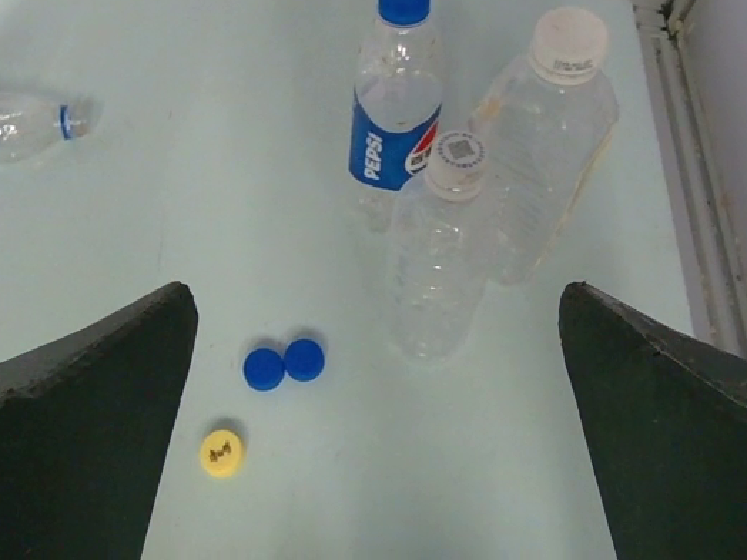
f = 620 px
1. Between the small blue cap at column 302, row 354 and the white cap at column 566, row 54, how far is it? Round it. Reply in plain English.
About 28 cm apart.
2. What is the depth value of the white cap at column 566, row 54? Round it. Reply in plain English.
Maybe 32 cm.
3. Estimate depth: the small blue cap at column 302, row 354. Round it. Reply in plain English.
Close to 46 cm.
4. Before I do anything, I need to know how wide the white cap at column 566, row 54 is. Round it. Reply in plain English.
4 cm wide.
